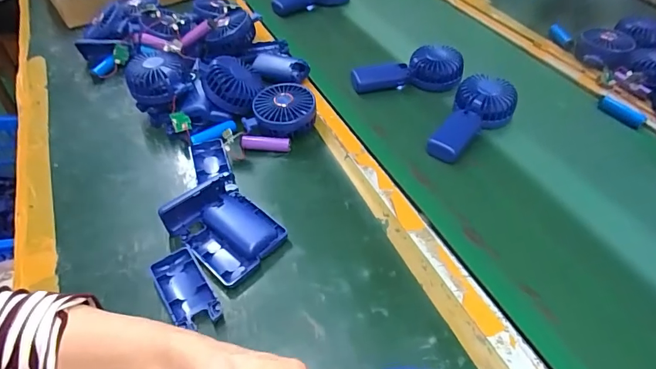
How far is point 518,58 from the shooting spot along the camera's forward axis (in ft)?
2.526

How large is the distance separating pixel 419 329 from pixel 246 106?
389 millimetres

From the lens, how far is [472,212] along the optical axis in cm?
50.1

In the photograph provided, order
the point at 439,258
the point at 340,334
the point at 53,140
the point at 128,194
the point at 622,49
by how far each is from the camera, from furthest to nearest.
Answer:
the point at 622,49, the point at 53,140, the point at 128,194, the point at 439,258, the point at 340,334

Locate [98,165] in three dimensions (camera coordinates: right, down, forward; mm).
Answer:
(-312, -26, 571)

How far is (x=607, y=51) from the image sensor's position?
0.736 m

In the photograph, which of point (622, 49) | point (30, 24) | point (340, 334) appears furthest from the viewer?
point (30, 24)

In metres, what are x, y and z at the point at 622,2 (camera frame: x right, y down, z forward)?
(0.696, -0.431, 0.995)

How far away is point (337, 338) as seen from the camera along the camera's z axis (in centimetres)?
40.0

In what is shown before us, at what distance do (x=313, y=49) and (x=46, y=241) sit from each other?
691 millimetres

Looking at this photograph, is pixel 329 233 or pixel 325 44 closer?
pixel 329 233

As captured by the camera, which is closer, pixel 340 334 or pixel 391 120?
pixel 340 334

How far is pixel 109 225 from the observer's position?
0.501 meters

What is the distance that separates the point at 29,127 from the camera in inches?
24.57

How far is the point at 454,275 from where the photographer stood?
17.29 inches

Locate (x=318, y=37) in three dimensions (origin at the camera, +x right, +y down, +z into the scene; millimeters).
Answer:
(-21, -334, 956)

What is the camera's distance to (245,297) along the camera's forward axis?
434mm

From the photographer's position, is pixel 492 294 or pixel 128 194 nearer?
pixel 492 294

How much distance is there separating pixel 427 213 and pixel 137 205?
35.8 cm

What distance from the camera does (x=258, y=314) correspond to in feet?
1.375

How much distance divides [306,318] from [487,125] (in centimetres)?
39.1

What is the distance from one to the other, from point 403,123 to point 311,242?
26.6cm

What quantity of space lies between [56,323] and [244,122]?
34.5cm
